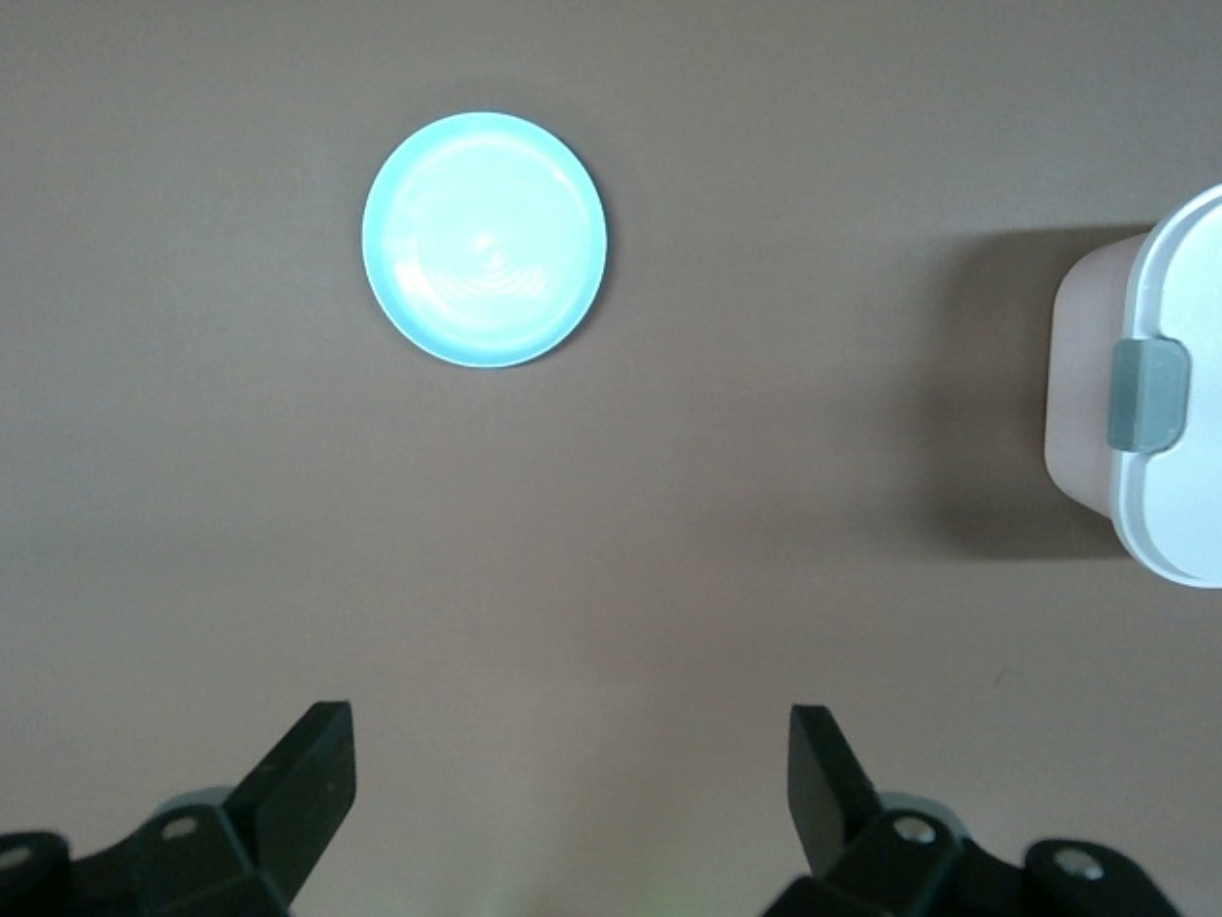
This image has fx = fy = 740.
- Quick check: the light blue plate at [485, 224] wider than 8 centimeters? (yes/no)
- Yes
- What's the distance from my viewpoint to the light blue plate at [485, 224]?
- 22.1 inches
